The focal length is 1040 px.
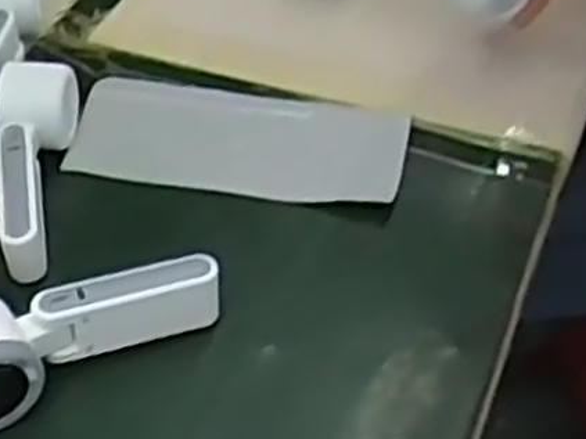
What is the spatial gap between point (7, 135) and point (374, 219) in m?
0.240

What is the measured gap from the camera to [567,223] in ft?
3.205

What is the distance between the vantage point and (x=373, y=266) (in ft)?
2.084

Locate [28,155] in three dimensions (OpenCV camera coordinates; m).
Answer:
(-0.163, -0.039, 0.633)

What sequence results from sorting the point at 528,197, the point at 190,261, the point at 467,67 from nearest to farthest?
the point at 190,261, the point at 528,197, the point at 467,67

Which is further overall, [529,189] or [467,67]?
[467,67]

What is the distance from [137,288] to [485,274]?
206 mm

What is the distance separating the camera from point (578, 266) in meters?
0.996

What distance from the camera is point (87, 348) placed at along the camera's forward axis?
1.864 feet

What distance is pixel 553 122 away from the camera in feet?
2.338

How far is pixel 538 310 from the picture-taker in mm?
1118

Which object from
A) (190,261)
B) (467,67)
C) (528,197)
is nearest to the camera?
(190,261)

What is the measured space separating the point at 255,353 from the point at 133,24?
33.7 cm

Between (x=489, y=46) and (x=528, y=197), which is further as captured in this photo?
(x=489, y=46)

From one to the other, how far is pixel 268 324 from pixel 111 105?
23.8 cm

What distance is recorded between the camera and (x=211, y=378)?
1.869ft

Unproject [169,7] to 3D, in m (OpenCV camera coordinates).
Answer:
(-0.097, -0.167, 0.810)

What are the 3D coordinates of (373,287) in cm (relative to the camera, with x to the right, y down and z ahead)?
(4.7, 4.0, 61.9)

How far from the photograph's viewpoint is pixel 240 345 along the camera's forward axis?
1.914 ft

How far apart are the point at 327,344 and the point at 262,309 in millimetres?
46

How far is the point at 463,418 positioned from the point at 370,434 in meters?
0.049

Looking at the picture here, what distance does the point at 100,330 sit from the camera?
56.6cm

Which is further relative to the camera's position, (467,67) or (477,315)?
(467,67)
